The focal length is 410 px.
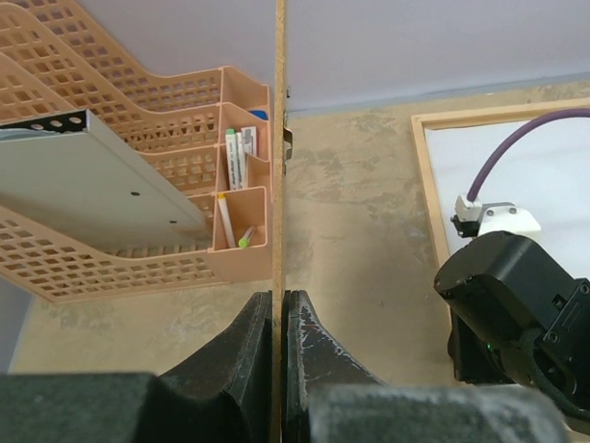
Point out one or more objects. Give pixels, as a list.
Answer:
- upright hardboard panel (280, 139)

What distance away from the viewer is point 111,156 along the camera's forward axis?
32.6cm

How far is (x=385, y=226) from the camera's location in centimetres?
55.3

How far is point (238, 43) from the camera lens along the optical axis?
61.6cm

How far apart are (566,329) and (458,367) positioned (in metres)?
0.15

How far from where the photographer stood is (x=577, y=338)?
0.726ft

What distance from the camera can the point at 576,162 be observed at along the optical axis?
0.56 m

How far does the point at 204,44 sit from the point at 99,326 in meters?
0.42

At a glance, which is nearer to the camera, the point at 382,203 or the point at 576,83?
the point at 382,203

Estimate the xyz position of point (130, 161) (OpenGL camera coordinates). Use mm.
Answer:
(-136, 50, -344)

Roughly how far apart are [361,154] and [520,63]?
0.30m

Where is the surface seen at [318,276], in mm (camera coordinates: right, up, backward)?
(30, -71, -530)

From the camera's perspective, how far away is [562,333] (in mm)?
220

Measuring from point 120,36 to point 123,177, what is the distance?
347 millimetres

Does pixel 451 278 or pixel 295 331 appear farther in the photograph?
pixel 451 278

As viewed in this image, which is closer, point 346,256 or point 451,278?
point 451,278

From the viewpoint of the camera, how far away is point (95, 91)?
0.56 m

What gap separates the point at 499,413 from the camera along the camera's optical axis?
31 mm
